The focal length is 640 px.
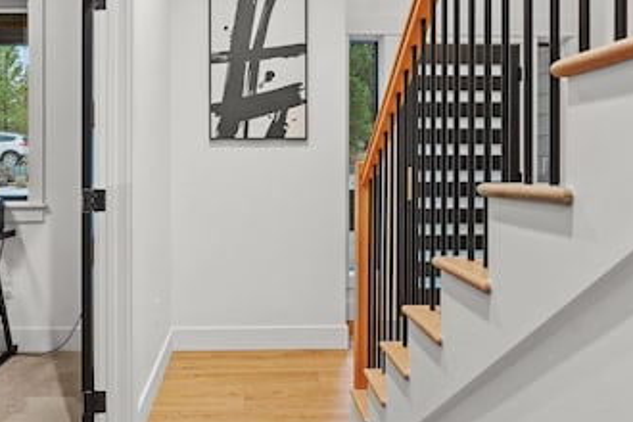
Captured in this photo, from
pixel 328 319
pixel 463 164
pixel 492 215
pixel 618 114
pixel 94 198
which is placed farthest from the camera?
pixel 463 164

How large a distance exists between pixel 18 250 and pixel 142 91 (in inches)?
65.6

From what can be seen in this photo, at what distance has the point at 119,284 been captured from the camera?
7.55 ft

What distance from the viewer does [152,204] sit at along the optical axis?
9.58ft

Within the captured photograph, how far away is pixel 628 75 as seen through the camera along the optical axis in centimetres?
87

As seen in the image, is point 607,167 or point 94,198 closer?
point 607,167

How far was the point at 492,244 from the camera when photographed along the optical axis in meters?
1.29

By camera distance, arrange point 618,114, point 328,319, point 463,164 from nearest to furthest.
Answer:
point 618,114, point 328,319, point 463,164

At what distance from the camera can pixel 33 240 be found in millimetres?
3656

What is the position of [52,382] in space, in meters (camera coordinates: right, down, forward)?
(-1.33, 0.86, 3.16)

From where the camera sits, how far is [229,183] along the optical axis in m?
3.73

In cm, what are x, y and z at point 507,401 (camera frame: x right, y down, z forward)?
(37, 37, 132)

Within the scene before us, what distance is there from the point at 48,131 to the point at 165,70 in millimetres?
827

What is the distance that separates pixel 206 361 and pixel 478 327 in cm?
248

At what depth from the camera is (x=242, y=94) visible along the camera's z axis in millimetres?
3681

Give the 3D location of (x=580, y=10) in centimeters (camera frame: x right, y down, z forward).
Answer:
(45, -35, 112)

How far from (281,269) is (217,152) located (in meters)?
0.79

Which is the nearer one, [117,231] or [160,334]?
[117,231]

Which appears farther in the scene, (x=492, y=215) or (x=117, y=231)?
(x=117, y=231)

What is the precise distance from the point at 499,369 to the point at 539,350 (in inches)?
5.9

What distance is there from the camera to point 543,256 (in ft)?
3.60

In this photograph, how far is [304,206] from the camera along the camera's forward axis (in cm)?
380

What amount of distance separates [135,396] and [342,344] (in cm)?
161
